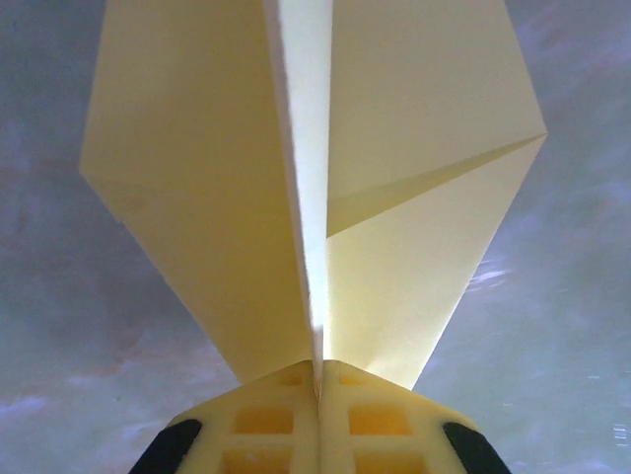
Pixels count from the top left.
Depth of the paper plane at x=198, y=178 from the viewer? 0.094 meters
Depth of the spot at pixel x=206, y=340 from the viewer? 0.114 meters
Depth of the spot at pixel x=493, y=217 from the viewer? 0.100 meters
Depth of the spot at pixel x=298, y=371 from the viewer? 0.084 meters
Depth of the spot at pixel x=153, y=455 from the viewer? 0.056 meters
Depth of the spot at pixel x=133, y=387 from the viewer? 0.116 meters
